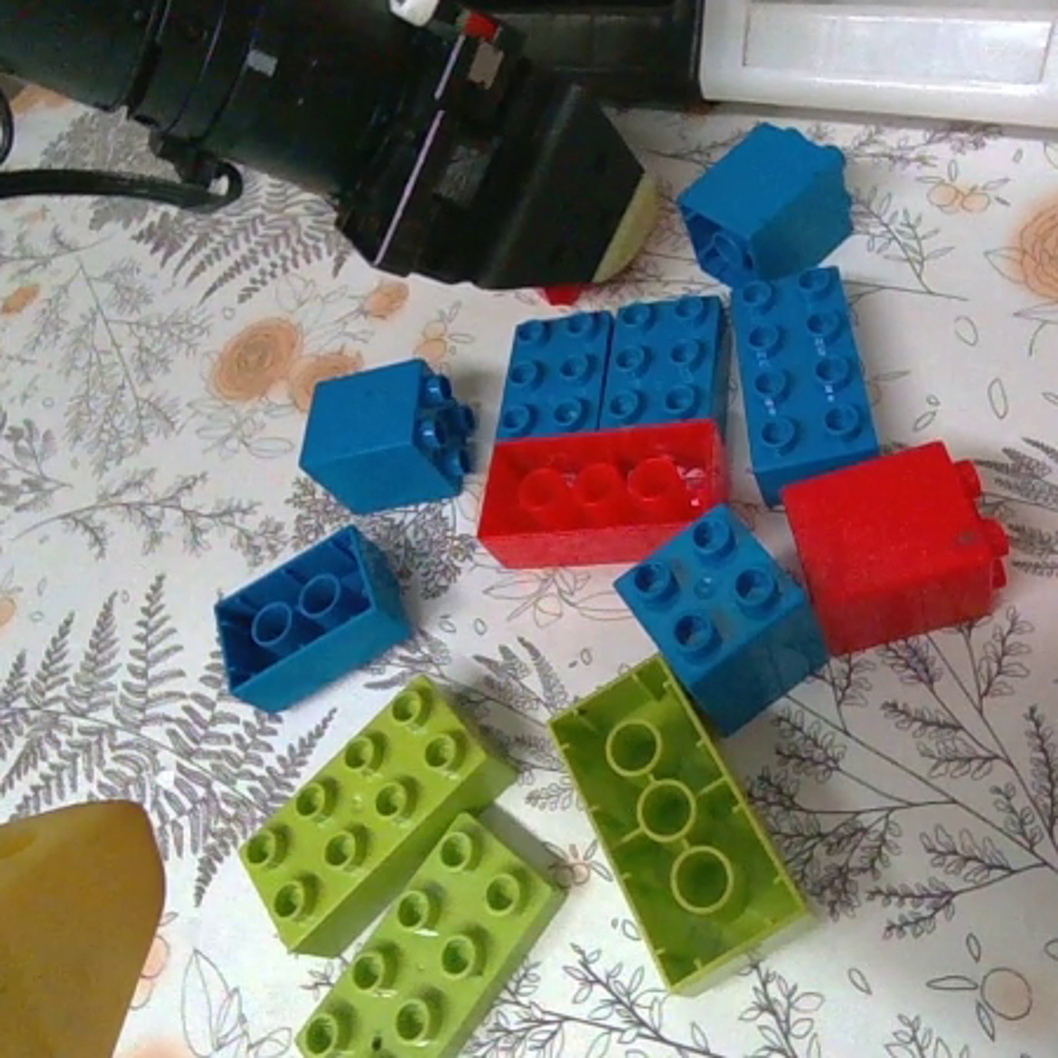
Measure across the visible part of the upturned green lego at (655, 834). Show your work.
True size ~ 3.2 cm
Endpoints: (609, 861), (739, 788)
Size in the image = sqrt((739 - 609)**2 + (861 - 788)**2) = 149 px
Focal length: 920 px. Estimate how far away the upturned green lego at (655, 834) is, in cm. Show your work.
Distance = focal length * true size / size in the image = 920 * 3.2 / 149 = 19.8 cm
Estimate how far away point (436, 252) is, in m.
0.248
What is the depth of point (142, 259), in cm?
42.1
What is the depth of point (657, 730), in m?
0.205
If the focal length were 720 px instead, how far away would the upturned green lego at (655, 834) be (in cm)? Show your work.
Distance = focal length * true size / size in the image = 720 * 3.2 / 149 = 15.5 cm
